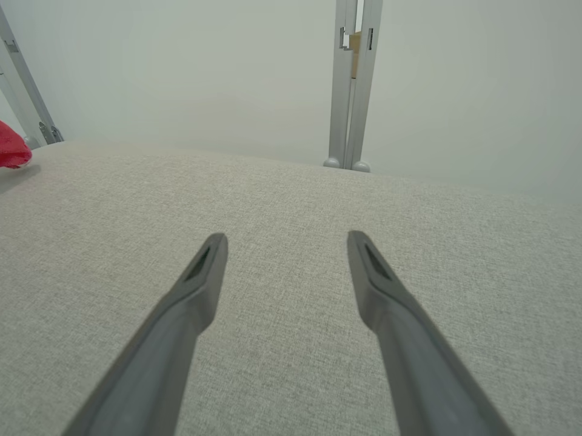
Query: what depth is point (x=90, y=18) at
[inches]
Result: About 27.2 in.
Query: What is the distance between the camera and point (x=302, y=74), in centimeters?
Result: About 61.6 cm.
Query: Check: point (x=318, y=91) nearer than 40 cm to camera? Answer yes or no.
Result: No.
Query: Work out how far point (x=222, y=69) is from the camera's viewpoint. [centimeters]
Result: About 66.5 cm.
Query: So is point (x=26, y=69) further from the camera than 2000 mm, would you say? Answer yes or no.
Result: No.
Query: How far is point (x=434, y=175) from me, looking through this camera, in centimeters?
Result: About 64.1 cm.
